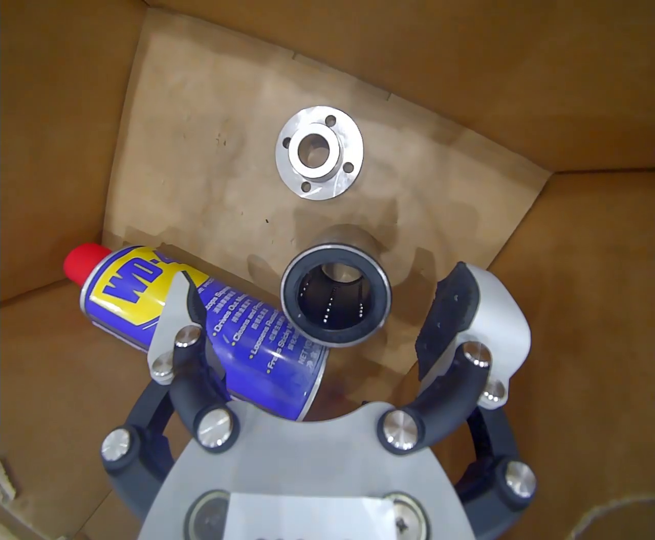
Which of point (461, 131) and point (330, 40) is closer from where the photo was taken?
point (330, 40)

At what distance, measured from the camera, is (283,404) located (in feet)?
0.437

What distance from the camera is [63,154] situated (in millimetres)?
148

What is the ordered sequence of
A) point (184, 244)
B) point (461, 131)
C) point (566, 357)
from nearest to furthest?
point (566, 357) → point (461, 131) → point (184, 244)

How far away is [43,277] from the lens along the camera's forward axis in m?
0.166

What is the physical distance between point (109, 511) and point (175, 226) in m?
0.165

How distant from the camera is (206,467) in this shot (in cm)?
5.1

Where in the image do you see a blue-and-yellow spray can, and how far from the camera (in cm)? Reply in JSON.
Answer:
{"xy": [128, 287], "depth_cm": 14.2}

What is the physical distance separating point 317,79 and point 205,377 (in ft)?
0.534

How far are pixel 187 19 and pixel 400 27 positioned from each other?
0.143m

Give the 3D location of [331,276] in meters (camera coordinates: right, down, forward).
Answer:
(0.010, 0.010, 0.168)

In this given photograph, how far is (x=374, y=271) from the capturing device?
100 mm

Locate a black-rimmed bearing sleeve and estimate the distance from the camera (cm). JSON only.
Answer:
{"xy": [334, 301], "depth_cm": 14.3}

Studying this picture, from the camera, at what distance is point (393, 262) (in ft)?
0.536

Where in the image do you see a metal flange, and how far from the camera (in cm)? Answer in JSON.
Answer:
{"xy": [320, 152], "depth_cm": 15.3}

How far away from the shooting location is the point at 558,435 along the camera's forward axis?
0.074m

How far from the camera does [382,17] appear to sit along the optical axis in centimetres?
8.5

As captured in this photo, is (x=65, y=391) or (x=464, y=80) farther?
(x=65, y=391)

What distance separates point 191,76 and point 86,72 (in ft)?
0.207

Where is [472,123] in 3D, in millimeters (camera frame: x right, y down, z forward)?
(86, -76, 126)
